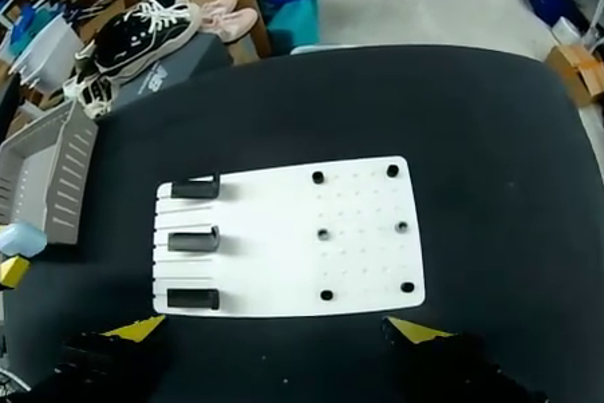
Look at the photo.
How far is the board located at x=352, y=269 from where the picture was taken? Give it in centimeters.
26.8 cm.
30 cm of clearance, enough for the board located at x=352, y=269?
Yep.
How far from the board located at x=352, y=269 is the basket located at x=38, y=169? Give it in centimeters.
63.9 cm.
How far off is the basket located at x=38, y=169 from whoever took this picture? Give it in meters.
0.444 m.
